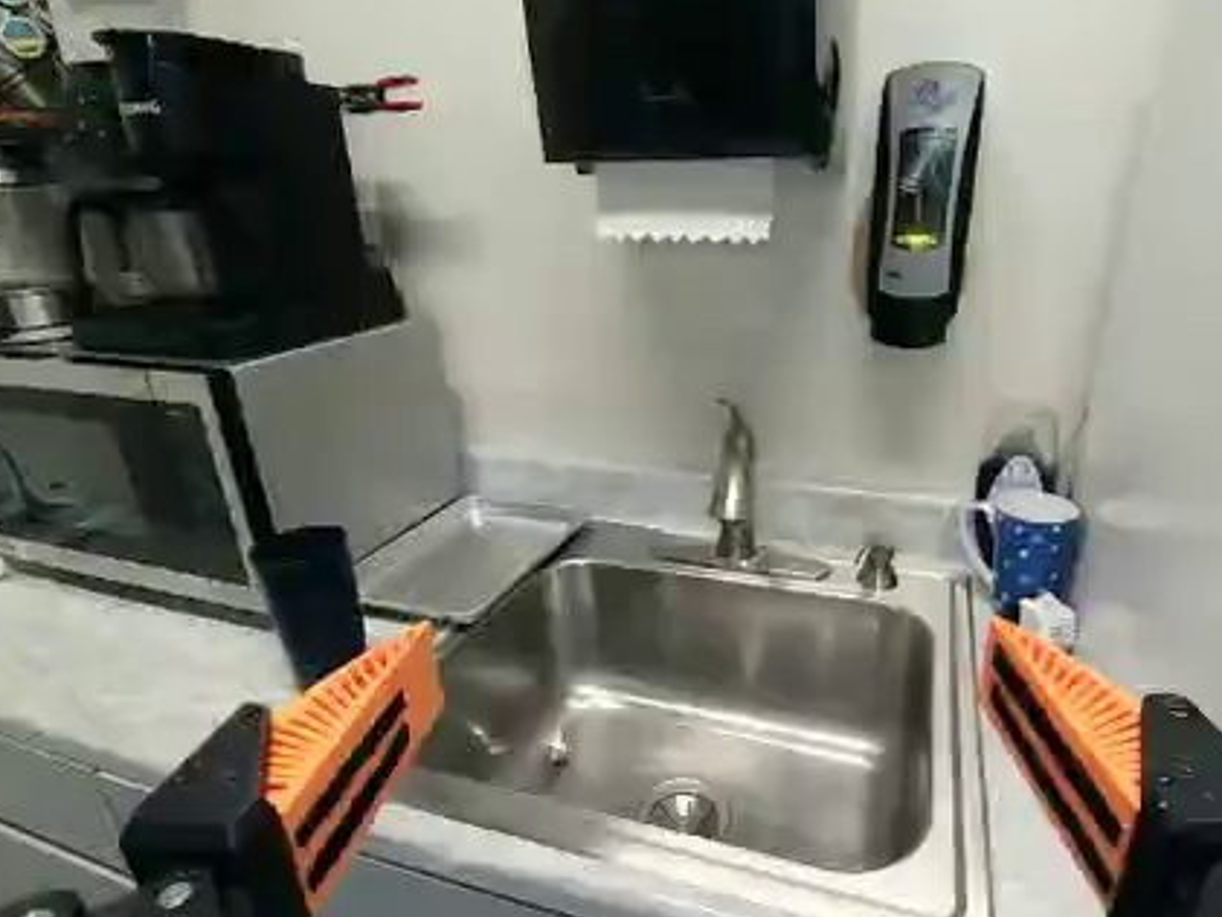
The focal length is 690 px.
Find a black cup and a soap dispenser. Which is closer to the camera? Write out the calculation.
Black cup: pixel (312, 596), depth ≈ 64.8 cm
Soap dispenser: pixel (924, 207), depth ≈ 73.3 cm
Compare the depths: 64.8 < 73.3
Closer to the camera: black cup
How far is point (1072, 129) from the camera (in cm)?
72.6
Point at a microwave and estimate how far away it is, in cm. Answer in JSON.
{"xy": [97, 474], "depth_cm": 79.4}
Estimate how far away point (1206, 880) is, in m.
0.105
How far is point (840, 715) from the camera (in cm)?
89.9
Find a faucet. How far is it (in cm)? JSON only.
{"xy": [741, 486], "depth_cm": 90.3}
